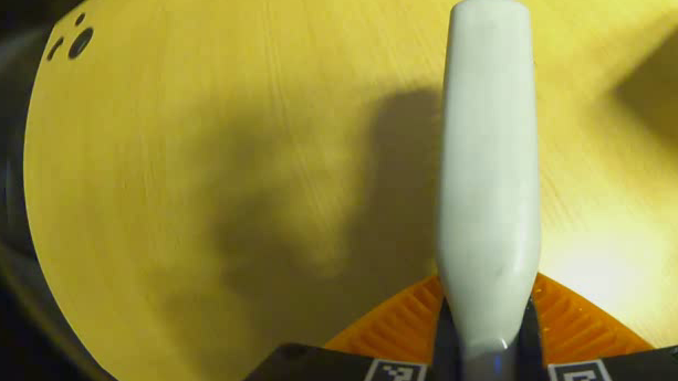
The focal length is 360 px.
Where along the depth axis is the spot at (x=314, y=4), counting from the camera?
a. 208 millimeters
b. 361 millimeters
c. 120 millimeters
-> a.
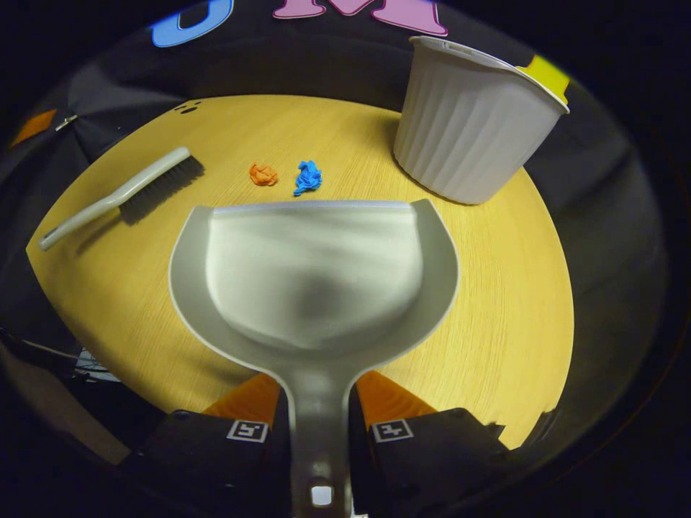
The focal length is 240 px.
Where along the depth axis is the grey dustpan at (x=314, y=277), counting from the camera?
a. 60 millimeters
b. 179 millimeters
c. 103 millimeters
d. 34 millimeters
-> b.
